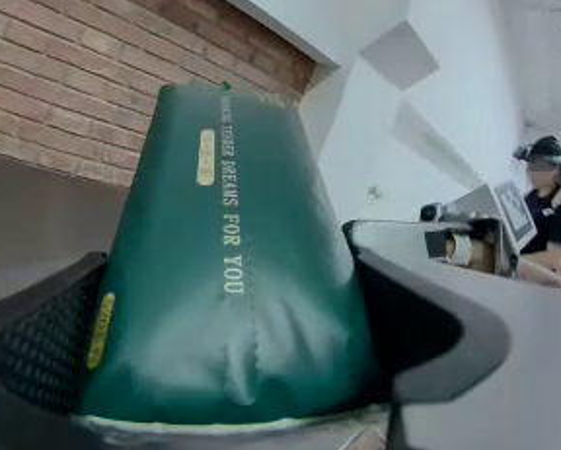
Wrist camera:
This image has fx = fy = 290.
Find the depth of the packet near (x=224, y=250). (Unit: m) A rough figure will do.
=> Approximately 0.09 m.
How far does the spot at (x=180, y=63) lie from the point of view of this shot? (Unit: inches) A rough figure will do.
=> Close to 28 in.
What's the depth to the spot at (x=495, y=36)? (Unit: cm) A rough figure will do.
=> Approximately 200 cm.
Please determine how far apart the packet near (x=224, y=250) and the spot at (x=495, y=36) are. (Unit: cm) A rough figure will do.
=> It's about 314 cm.
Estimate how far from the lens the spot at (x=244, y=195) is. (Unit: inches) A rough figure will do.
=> Its depth is about 4 in.
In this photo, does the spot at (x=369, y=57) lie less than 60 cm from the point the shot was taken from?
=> no
